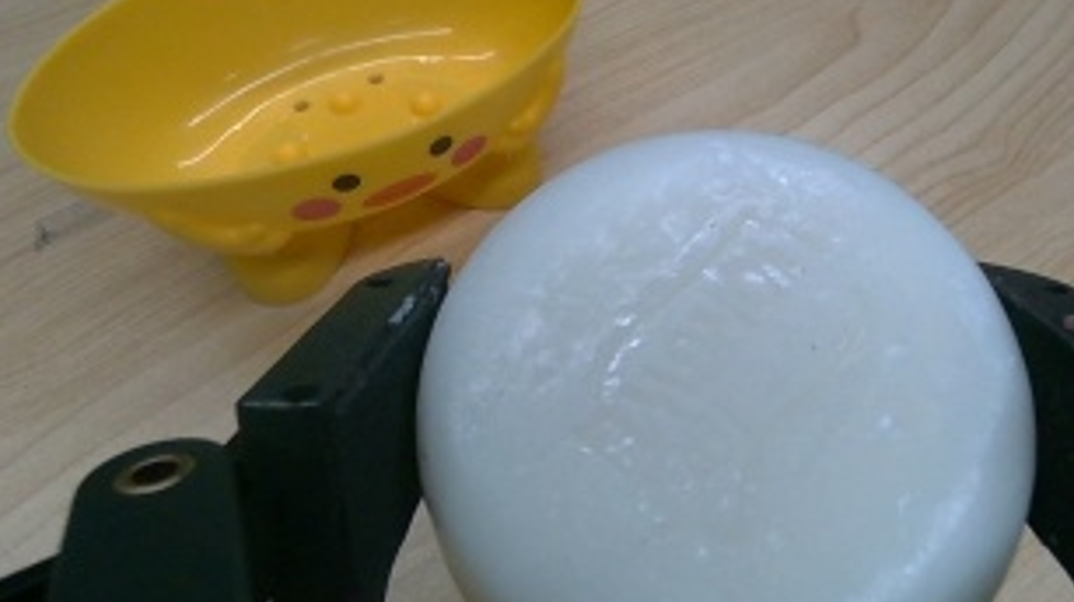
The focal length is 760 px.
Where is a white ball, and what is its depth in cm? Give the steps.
Position in the image: (725, 397)
Endpoints: (421, 409), (1030, 409)
Size in pixels = 1030 - 421 = 609 px
Actual size ~ 6.1 cm
Depth = focal length * actual size / size in pixels = 760 * 6.1 / 609 = 7.6 cm
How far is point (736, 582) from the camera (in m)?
0.066
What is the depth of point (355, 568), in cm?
6.9
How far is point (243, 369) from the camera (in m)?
0.186
